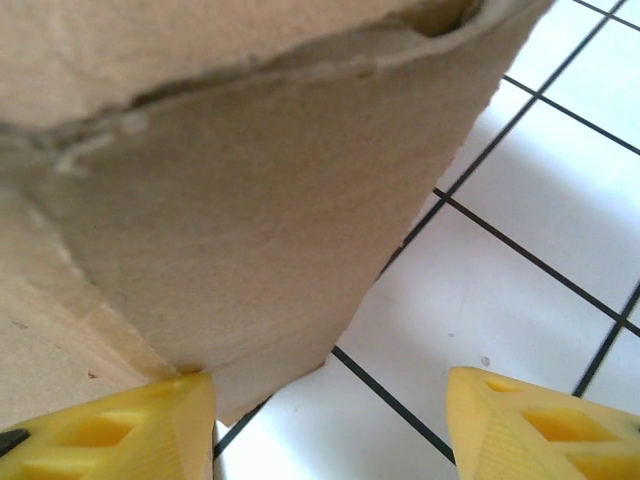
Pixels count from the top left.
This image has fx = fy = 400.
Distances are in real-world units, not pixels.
How far off is point (396, 283) from point (571, 161)? About 12.8 cm
how far point (487, 154) from point (364, 340) About 12.9 cm
Which has the lower depth value, point (396, 283) or point (571, 161)? Point (396, 283)
What distance separates point (487, 154) from the camera? About 22.5 cm
Which is the more faraway one, point (480, 418) or point (570, 201)? Point (570, 201)
